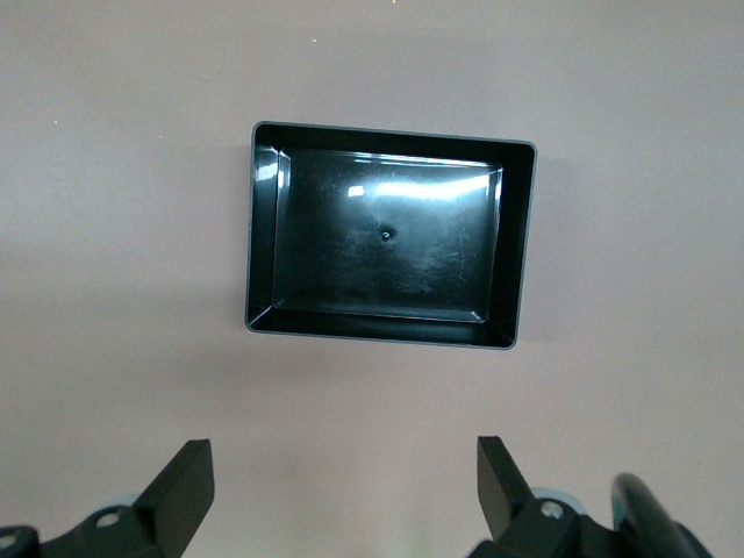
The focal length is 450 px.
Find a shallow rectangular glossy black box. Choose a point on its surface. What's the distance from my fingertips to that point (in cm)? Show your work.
Where the fingertips would meet: pixel (345, 444), depth ≈ 16.4 cm
Shallow rectangular glossy black box: pixel (388, 235), depth ≈ 61.5 cm
Forward = object depth − fingertip depth = 61.5 − 16.4 = 45.1 cm
Right of the fingertips ≈ 3.0 cm
Down from the fingertips ≈ -12.2 cm
Straight-line distance = √(forward² + right² + down²) = √(45.1² + 3.0² + (-12.2)²) = 46.8 cm
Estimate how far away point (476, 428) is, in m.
0.649
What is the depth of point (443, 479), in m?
0.659
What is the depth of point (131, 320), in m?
0.632
